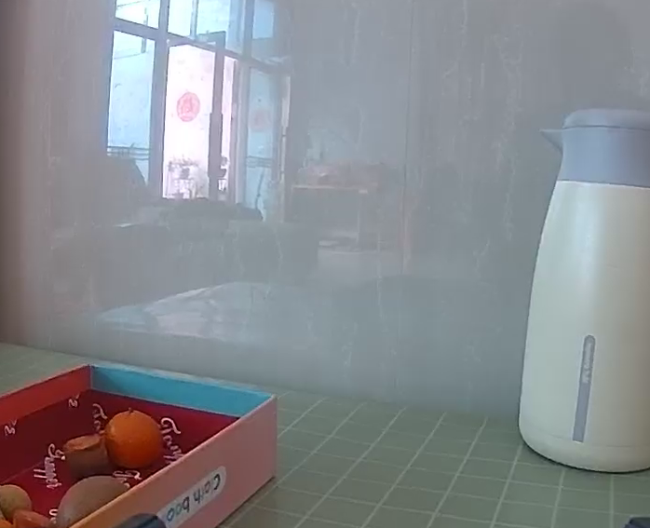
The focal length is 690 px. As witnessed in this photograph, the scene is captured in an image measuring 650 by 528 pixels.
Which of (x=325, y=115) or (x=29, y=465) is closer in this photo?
(x=29, y=465)

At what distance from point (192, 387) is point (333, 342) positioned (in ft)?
0.738

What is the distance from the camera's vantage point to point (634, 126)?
448mm

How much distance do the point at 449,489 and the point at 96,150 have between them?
571 mm

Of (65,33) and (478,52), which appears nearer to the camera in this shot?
(478,52)

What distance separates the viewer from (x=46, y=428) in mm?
465

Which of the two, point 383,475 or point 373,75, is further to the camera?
point 373,75

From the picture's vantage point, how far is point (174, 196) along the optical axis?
0.744 m

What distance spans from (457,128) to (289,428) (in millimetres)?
305

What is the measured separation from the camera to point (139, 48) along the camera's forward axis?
2.473ft

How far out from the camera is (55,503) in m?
0.395

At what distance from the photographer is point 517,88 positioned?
59.3 cm

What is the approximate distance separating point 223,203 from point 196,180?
0.043 meters

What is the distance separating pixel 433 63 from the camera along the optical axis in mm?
622

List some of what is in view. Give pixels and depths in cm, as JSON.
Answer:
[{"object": "grey lid", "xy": [620, 150], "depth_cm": 45.2}]

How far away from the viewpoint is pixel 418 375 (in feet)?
2.120

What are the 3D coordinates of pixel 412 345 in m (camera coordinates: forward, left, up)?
(0.647, -0.082, -0.076)

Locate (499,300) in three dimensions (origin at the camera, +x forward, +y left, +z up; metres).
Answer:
(0.612, -0.157, -0.031)
